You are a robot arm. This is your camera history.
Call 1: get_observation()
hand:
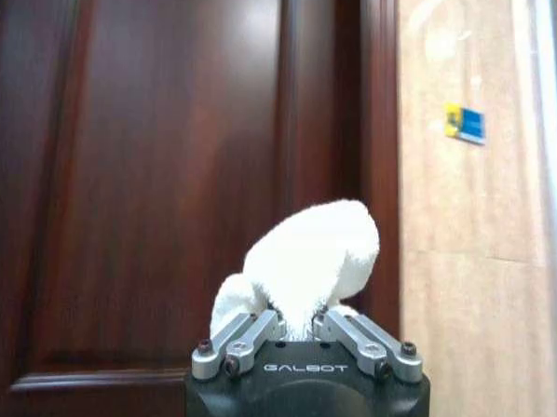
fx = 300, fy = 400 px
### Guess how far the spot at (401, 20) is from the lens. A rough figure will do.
666 millimeters.

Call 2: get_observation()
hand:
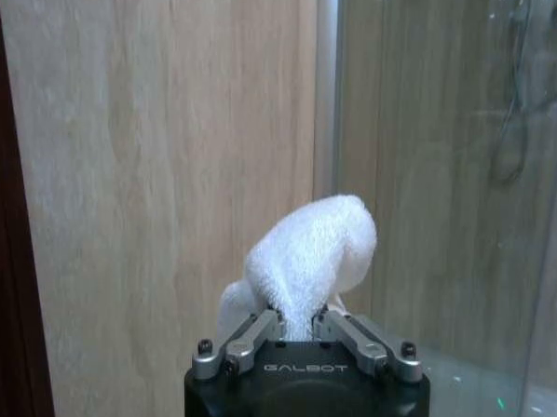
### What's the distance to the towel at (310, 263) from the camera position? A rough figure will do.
176 millimeters.

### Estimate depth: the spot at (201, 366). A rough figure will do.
120 millimeters.

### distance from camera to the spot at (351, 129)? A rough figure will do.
590 millimeters.

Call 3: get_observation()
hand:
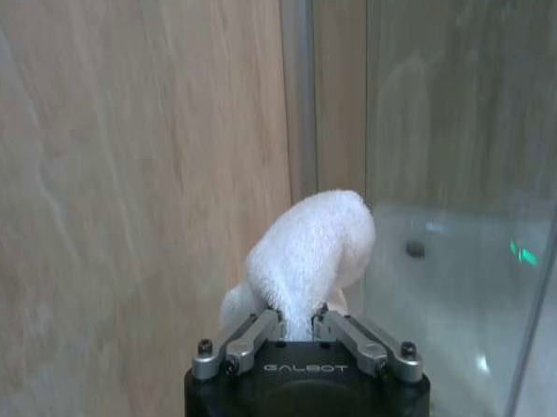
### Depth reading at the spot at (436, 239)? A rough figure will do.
480 millimeters.

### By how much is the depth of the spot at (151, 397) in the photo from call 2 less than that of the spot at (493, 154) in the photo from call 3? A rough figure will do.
74 millimeters.

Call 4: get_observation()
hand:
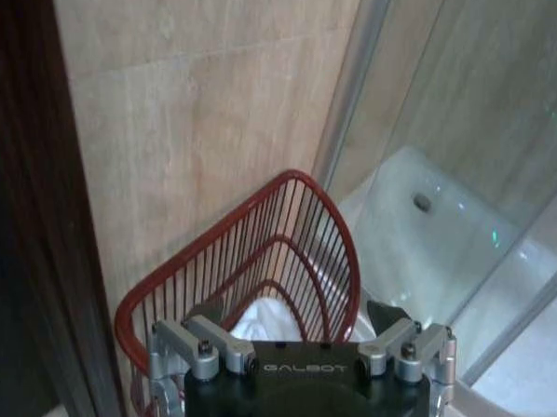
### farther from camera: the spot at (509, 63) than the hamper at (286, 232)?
Nope.

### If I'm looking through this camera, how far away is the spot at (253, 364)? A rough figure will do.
127 millimeters.

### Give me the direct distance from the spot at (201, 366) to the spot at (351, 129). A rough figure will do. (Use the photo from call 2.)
526 millimeters.

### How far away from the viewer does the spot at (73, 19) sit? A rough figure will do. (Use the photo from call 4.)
247 millimeters.

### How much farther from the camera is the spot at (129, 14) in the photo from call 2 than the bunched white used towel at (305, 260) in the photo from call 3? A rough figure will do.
102 millimeters.

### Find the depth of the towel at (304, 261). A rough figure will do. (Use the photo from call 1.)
184 millimeters.

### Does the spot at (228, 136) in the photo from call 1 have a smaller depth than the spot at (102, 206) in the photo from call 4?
Nope.

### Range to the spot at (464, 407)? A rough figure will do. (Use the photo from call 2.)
550 millimeters.

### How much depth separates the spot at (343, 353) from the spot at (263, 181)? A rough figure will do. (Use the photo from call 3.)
307 millimeters.

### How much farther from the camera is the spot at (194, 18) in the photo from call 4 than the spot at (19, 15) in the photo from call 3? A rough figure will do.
140 millimeters.

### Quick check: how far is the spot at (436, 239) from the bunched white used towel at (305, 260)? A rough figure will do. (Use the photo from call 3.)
386 millimeters.

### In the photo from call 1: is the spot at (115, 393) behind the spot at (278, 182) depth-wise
Nope.

